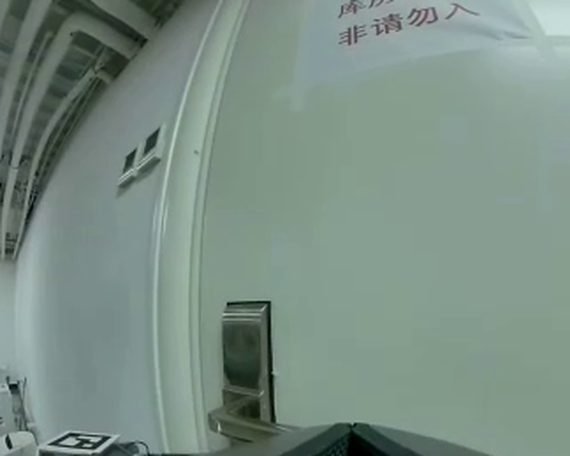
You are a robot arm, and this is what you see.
the spot at [546, 426] camera depth: 9.8 cm
the spot at [264, 287] observed depth: 30.0 cm
the door seen at [530, 300] z distance from camera: 14.0 cm
straight-line distance the spot at [551, 282] to the door seen at [530, 300]: 2.2 cm
